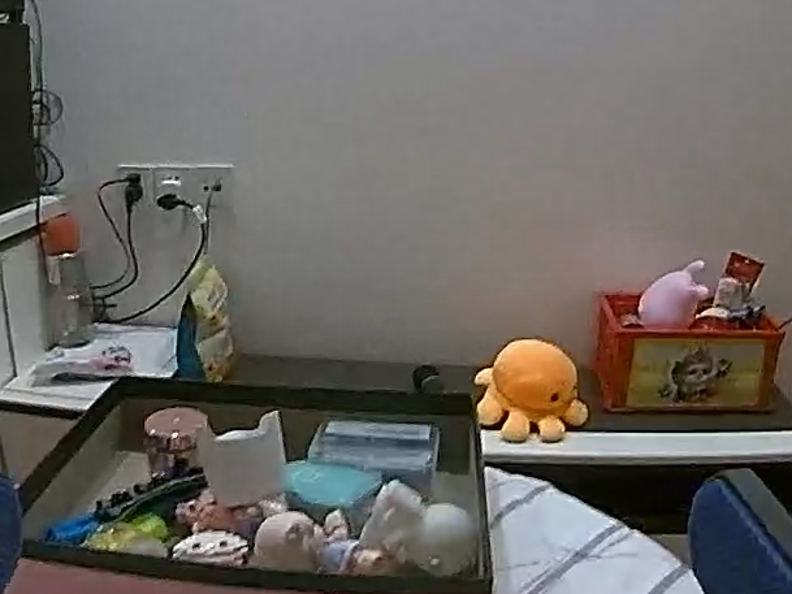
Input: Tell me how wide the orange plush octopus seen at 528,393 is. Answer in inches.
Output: approx. 6.2 in
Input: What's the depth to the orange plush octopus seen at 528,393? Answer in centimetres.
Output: approx. 125.2 cm
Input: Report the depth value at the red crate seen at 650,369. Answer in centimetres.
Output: approx. 130.1 cm
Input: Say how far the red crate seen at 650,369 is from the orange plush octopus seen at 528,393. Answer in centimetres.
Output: approx. 23.7 cm
